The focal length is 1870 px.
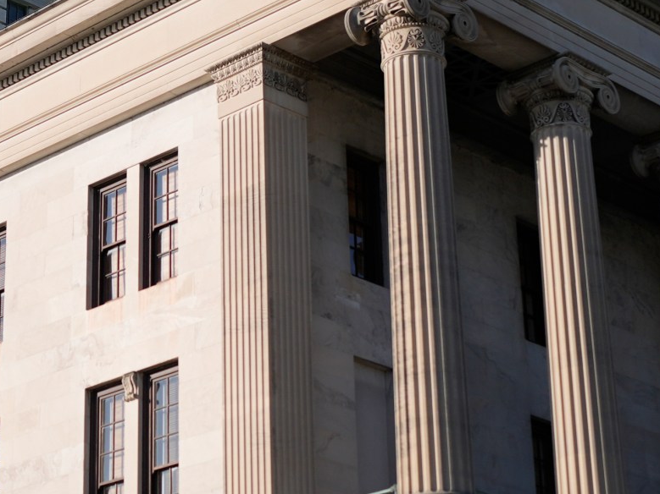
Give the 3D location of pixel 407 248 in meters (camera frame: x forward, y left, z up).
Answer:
(25.59, -1.04, -0.01)

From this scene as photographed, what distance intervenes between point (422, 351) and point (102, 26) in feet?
31.0

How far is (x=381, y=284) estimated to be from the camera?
1155 inches

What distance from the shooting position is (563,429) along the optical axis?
26533 mm

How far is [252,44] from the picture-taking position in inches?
1110

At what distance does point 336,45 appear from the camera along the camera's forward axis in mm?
28069

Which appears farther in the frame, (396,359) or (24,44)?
(24,44)

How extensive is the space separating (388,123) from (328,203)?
3012 mm

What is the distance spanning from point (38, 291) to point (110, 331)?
2.19 m

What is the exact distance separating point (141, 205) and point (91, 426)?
3589 mm

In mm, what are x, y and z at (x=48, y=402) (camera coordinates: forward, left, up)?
(30270, 4548, -2517)

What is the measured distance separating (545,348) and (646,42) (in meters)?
5.33

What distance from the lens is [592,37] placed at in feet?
96.8

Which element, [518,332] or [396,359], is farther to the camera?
[518,332]

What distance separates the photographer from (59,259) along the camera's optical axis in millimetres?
31056

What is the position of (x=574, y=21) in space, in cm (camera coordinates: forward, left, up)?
(2915, -376, 349)

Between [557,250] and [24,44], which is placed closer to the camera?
[557,250]

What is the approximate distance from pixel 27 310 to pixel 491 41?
911 cm

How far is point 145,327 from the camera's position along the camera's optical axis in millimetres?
29124

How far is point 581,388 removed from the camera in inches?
1047

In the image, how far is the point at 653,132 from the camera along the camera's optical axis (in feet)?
103
